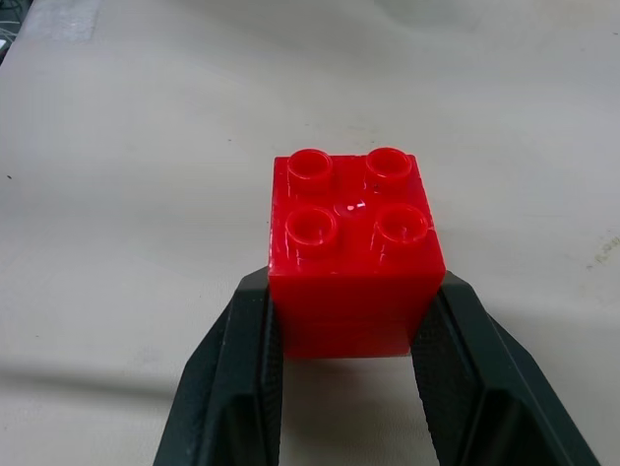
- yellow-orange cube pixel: not visible
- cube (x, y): (349, 254)
